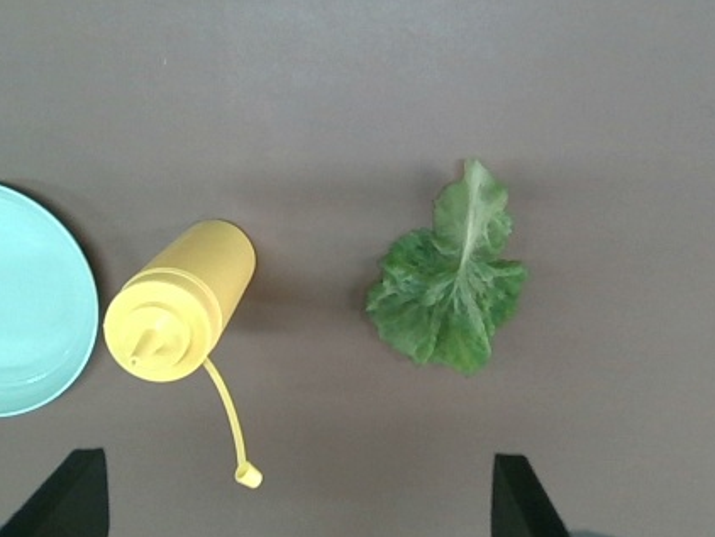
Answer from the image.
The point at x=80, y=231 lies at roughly 53 cm from the camera.
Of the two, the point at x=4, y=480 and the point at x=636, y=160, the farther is the point at x=4, y=480.
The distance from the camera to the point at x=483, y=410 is 57 cm.
